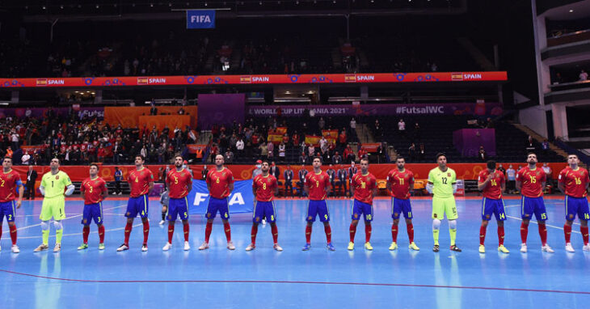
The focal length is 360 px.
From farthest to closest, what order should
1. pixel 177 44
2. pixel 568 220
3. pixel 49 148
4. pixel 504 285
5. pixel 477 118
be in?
pixel 177 44
pixel 477 118
pixel 49 148
pixel 568 220
pixel 504 285

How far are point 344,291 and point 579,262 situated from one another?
531 centimetres

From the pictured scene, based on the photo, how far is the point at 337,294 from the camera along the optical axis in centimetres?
570

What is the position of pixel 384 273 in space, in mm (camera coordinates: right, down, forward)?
(1678, 2240, 6797)

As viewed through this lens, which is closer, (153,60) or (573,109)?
(573,109)

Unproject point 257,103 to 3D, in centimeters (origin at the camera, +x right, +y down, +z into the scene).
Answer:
(-370, -505, 3562)

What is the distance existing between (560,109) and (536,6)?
8.45m

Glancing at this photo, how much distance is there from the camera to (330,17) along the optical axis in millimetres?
41312

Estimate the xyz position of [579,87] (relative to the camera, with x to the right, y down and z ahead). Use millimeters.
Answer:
(21311, -5002, 27141)

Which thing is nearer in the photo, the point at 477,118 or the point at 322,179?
the point at 322,179

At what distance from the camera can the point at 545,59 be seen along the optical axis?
2839 centimetres

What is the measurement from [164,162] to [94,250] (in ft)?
53.4

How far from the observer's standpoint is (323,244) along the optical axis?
30.6 ft

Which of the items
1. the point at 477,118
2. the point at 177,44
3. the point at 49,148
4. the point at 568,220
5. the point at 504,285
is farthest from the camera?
the point at 177,44

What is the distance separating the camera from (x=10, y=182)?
874 cm

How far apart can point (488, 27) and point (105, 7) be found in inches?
1604

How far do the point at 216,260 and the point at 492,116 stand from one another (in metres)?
31.1

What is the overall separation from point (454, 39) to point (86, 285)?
142ft

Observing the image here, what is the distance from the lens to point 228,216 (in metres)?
9.02

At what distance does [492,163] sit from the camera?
8.49 metres

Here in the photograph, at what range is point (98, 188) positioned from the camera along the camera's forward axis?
8992 mm

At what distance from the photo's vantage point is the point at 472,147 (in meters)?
26.0

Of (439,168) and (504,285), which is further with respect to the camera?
(439,168)
